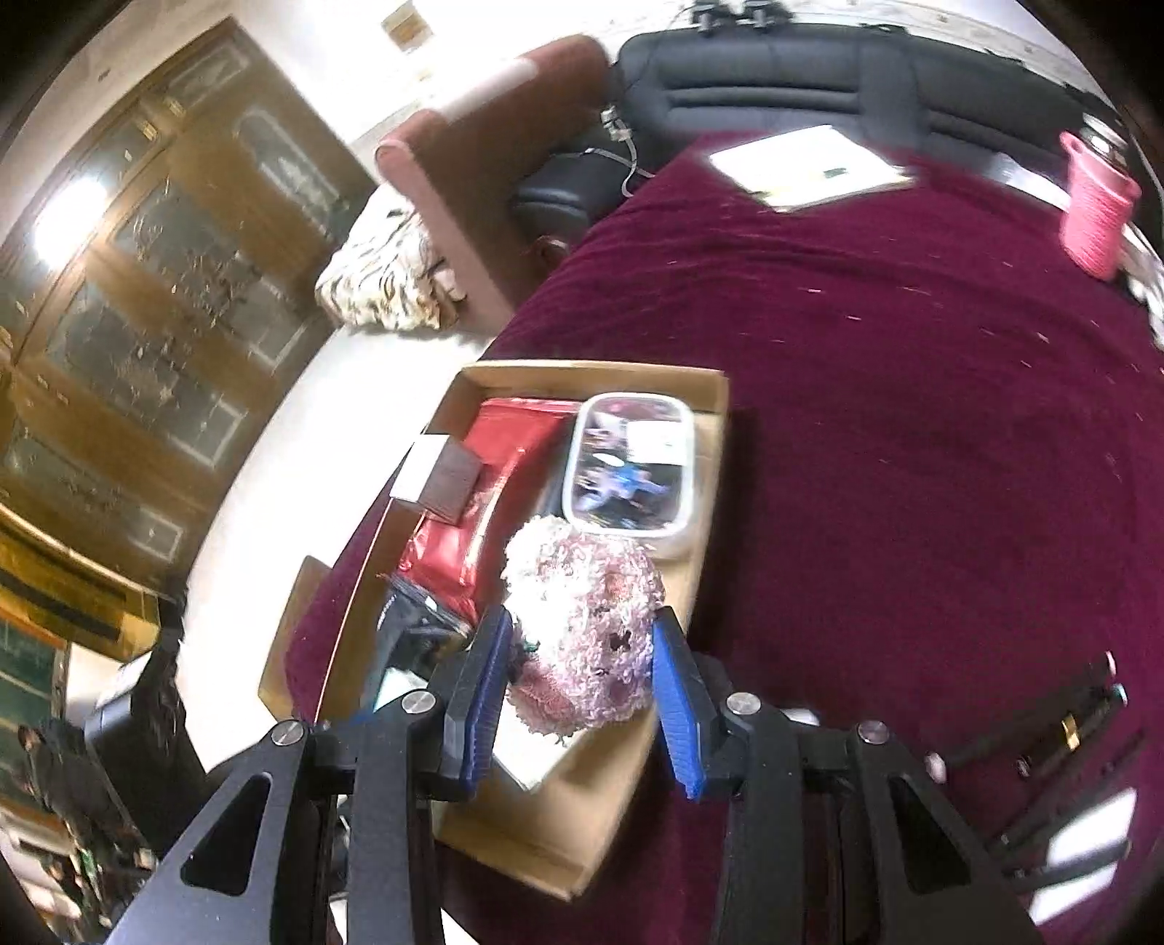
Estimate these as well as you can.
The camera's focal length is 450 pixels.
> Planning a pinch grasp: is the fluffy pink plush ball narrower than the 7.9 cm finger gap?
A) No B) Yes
B
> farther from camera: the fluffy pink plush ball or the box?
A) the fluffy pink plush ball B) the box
B
